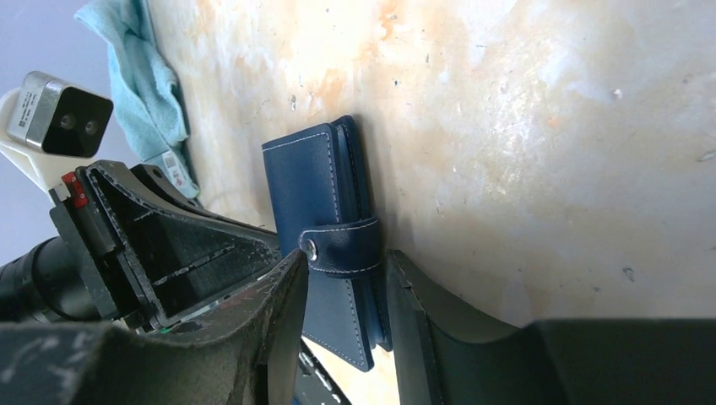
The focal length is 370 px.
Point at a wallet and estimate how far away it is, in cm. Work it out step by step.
Position in the image: (327, 221)
Opposite edges: (306, 129), (359, 368)
Size in the image = sqrt((359 - 306)**2 + (368 - 129)**2) = 245 px
Actual size ~ 10.5 cm
Distance = focal length * actual size / size in the image = 370 * 10.5 / 245 = 15.9 cm
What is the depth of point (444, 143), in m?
0.119
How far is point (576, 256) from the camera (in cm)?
9.2
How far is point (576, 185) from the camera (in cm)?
8.8
